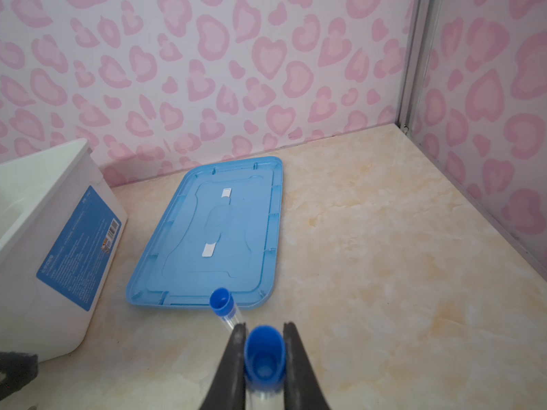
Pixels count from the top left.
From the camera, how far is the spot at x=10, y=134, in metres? Close to 0.544 metres.
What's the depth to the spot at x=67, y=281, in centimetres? Somewhere near 31.4 centimetres.
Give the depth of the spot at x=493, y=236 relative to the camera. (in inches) Maybe 12.8 inches.
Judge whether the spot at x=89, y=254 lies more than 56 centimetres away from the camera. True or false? False.
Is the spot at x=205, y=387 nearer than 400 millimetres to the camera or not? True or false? True.
